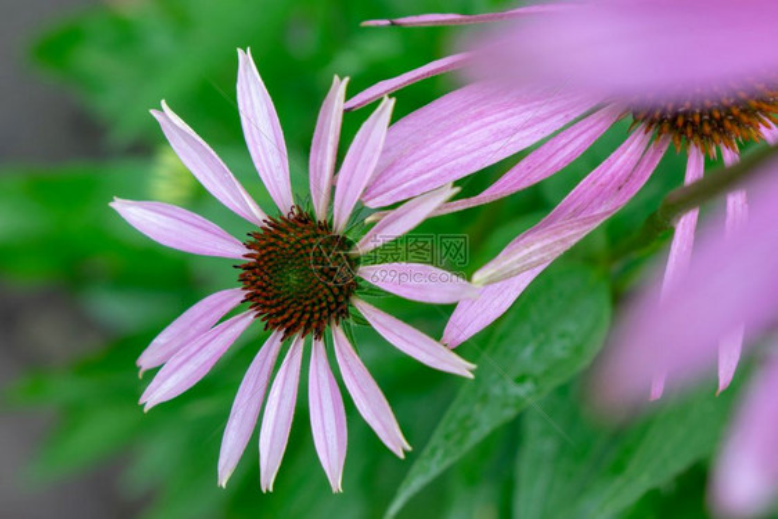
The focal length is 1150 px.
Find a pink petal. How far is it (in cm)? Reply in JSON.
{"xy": [680, 252], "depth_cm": 20.8}
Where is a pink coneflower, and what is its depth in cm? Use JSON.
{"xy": [294, 284], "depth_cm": 24.0}
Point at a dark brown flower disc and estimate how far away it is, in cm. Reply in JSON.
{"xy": [299, 274], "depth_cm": 23.8}
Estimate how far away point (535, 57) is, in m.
0.138
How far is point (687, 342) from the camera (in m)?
0.125
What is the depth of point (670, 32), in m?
0.136
